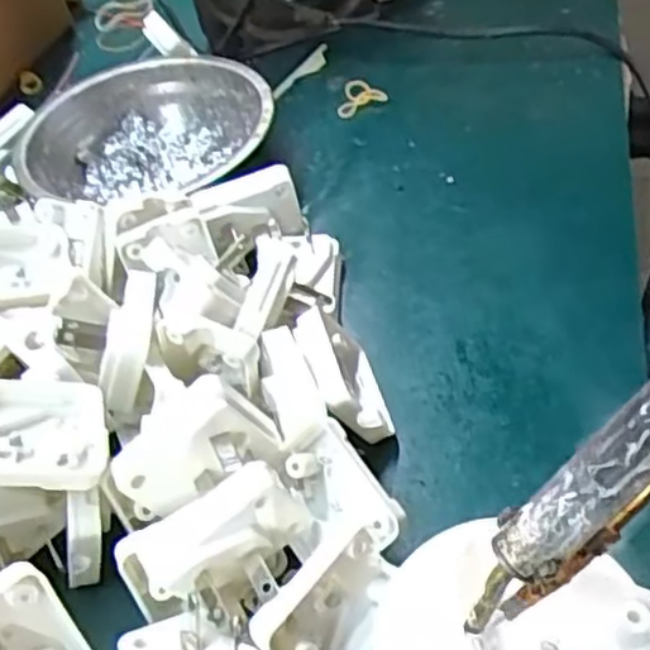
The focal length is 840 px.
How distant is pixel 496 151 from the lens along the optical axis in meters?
0.42

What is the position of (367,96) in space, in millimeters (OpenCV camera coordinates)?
(24, -127, 466)

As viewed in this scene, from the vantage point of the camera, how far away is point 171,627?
260 millimetres

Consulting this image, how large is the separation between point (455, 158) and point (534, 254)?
78 mm

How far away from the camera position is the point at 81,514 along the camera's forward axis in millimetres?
273

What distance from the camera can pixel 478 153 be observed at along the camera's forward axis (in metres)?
0.42

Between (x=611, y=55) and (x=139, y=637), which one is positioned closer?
(x=139, y=637)

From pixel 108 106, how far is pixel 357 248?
0.17 m

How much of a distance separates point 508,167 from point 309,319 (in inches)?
6.13

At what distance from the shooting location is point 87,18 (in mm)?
588

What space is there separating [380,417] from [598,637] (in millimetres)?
136

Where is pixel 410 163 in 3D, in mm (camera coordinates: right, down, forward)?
(43, -82, 424)

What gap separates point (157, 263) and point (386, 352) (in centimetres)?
9.9

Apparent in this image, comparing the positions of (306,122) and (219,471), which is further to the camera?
(306,122)

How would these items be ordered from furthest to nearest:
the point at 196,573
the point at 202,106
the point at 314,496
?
the point at 202,106 → the point at 314,496 → the point at 196,573

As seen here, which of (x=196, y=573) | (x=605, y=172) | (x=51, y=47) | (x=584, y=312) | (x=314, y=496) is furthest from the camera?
(x=51, y=47)

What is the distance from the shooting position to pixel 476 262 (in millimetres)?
373

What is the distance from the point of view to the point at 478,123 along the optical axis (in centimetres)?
44.0

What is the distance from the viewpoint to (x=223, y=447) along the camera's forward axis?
0.27 metres

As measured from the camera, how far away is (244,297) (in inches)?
12.78

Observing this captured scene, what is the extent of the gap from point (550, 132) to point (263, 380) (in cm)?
21.6

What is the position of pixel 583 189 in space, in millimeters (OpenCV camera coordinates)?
(121, -64, 389)

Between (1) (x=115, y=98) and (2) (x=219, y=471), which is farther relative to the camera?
(1) (x=115, y=98)
